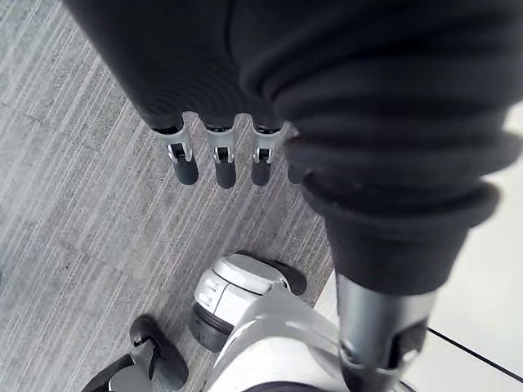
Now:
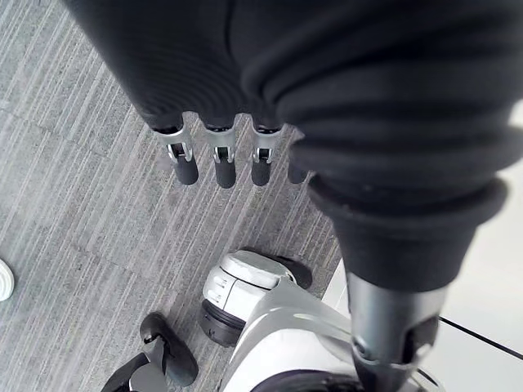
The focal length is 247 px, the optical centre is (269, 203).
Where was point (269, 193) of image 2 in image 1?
[267, 196]
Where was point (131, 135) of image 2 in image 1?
[127, 131]
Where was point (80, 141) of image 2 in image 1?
[72, 134]
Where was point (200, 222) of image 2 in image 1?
[196, 223]
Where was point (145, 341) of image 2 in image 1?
[135, 344]
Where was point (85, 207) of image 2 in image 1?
[75, 203]
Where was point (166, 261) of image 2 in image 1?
[159, 262]
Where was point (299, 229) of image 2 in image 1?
[296, 234]
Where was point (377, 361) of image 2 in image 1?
on the gripper
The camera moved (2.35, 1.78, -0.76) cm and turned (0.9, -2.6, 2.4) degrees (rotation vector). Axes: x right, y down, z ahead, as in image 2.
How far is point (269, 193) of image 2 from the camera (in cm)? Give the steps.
Same point in image 1: (267, 196)
Lens distortion: small
With the camera's turn undone = (267, 196) rotated by (-0.9, 2.6, -2.4) degrees = (278, 200)
Parallax in x = 278 - 269 = 9 px, too small to triangulate
Depth by eye ≈ 61.4 cm
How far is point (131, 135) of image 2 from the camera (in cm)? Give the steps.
Same point in image 1: (127, 131)
Lens distortion: small
With the camera's turn undone = (127, 131) rotated by (-0.9, 2.6, -2.4) degrees = (139, 142)
Parallax in x = 139 - 131 = 8 px, too small to triangulate
Depth by eye ≈ 59.4 cm
